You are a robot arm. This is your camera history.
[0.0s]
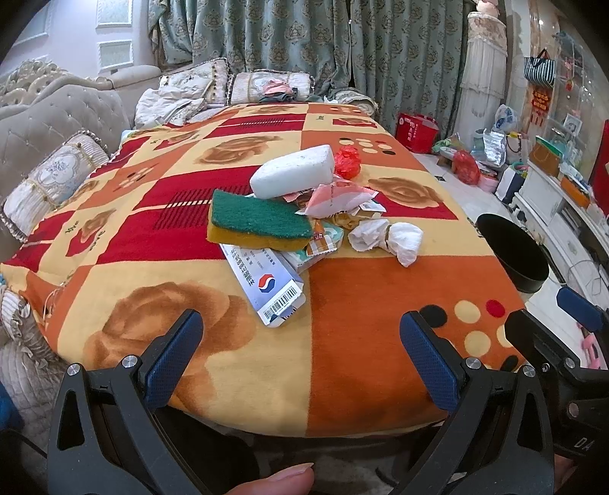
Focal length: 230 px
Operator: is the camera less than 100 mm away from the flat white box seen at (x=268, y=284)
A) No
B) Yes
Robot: A
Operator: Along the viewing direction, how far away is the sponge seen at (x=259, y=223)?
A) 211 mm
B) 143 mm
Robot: A
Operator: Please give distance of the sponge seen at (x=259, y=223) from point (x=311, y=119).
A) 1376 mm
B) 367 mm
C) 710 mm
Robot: C
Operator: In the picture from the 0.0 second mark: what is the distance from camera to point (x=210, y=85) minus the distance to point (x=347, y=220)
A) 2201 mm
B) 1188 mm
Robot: B
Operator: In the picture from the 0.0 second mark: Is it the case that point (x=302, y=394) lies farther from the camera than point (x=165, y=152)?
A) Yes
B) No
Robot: B
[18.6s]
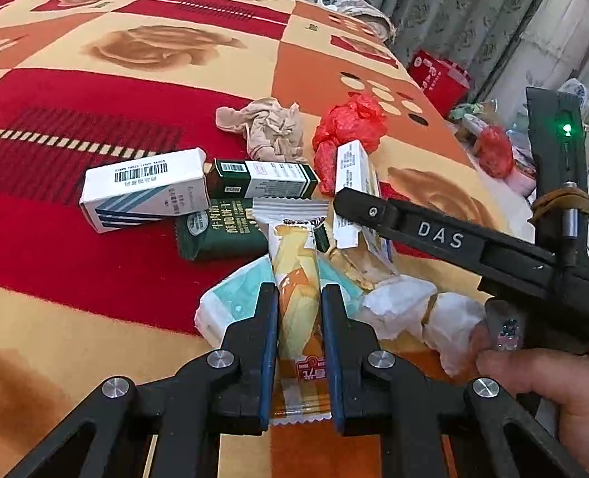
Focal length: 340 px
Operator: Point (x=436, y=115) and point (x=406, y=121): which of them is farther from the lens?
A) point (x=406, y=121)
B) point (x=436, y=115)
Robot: B
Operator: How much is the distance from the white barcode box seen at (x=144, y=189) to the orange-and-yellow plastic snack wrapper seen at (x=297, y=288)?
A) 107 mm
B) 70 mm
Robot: A
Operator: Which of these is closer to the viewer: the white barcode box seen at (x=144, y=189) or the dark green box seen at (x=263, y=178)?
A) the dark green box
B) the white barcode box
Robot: B
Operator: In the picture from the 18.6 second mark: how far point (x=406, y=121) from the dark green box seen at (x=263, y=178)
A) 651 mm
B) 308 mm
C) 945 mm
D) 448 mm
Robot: B
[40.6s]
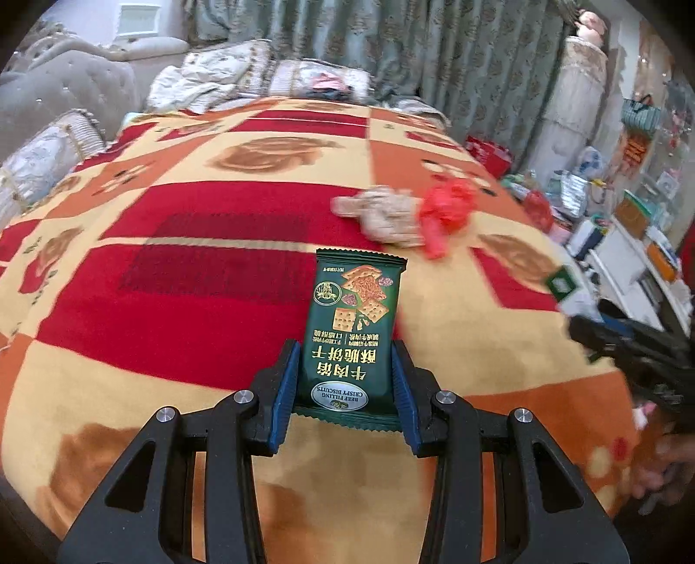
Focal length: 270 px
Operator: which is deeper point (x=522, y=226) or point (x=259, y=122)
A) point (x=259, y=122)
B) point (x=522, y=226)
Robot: A
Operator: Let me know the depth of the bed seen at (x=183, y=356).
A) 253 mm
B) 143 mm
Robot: B
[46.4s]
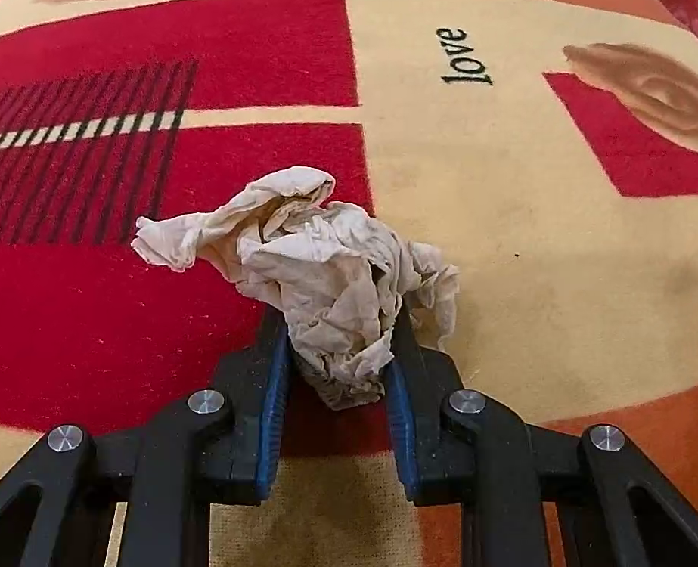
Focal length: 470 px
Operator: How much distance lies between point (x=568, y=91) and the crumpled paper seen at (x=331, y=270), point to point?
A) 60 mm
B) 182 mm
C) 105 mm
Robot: B
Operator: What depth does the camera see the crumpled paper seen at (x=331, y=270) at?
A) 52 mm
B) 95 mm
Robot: B
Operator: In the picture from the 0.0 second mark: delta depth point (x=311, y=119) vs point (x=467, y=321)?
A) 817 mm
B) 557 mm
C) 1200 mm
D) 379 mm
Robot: B
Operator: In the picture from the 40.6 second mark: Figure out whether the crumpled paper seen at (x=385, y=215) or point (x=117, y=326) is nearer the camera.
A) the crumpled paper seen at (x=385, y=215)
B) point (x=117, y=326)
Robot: B
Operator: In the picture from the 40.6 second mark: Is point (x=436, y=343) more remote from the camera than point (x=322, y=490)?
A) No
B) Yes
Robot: B
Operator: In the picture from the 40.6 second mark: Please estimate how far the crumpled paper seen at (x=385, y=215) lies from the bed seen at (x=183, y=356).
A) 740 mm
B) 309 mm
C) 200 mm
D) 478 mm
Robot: C
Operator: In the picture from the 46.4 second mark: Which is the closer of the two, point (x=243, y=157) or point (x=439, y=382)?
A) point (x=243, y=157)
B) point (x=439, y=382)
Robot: B
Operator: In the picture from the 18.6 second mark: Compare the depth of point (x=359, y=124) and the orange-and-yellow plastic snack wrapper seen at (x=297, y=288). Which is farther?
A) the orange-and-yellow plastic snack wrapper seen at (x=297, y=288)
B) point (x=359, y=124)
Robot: B
